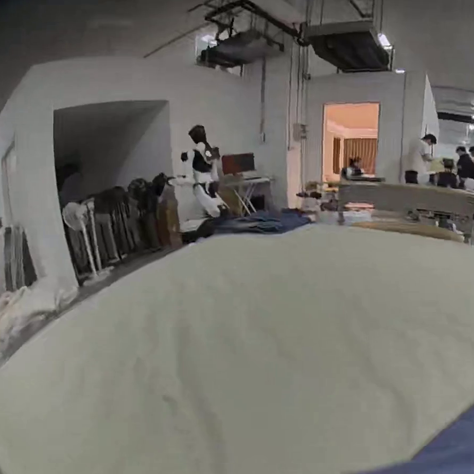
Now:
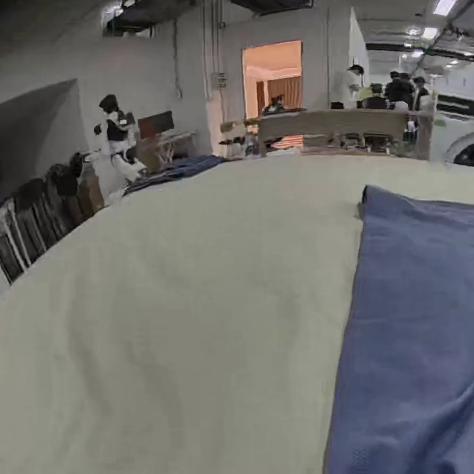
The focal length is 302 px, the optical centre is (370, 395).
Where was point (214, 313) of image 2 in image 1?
[335, 402]
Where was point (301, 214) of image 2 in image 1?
[398, 309]
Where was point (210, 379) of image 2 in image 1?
[339, 465]
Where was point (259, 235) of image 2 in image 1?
[363, 325]
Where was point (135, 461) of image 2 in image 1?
out of view
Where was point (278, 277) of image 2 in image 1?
[387, 376]
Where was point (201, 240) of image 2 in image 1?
[308, 317]
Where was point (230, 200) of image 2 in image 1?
[327, 275]
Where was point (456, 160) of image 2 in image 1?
out of view
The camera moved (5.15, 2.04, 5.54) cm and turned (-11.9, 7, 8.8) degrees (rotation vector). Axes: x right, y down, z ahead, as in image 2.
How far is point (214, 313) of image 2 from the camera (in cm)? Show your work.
Match in image 1: (335, 402)
Lens distortion: too large to triangulate
Depth ≈ 20.5 cm
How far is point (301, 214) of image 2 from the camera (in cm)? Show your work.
Match in image 1: (398, 309)
Lens distortion: too large to triangulate
Depth ≈ 33.9 cm
